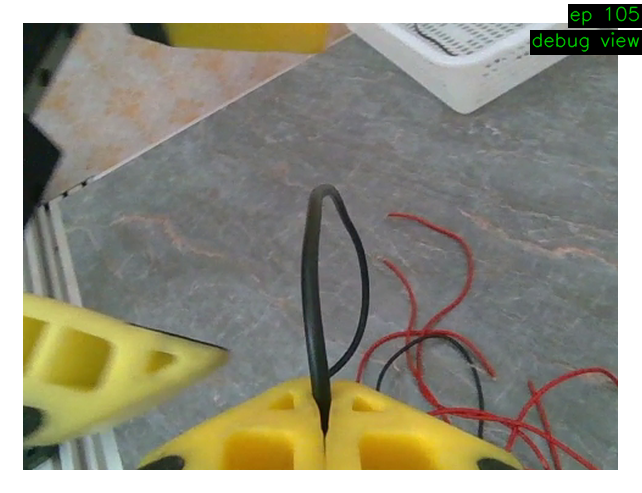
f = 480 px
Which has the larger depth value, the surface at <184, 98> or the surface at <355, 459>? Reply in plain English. Of the surface at <184, 98> and the surface at <355, 459>, the camera is farther from the surface at <184, 98>.
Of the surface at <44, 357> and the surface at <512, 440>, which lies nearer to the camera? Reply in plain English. From the camera's viewpoint, the closer of the surface at <44, 357> and the surface at <512, 440> is the surface at <44, 357>.
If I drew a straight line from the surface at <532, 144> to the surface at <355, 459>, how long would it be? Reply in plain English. The 3D distance between the surface at <532, 144> and the surface at <355, 459> comes to 500 millimeters.
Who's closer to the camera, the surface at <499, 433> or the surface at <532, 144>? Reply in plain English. Between the surface at <532, 144> and the surface at <499, 433>, the nearer to the camera turns out to be the surface at <499, 433>.
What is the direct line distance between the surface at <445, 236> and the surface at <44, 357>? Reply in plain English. distance from the surface at <445, 236> to the surface at <44, 357> is roughly 409 millimeters
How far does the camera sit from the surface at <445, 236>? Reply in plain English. Along the camera's viewing axis, the surface at <445, 236> is 459 millimeters out.
